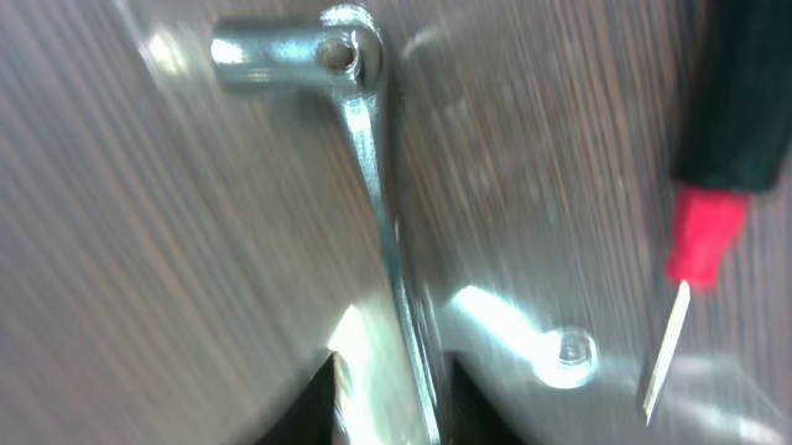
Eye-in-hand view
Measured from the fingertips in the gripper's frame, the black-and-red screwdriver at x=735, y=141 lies 0.07 m to the right, 0.05 m up and 0.01 m forward.
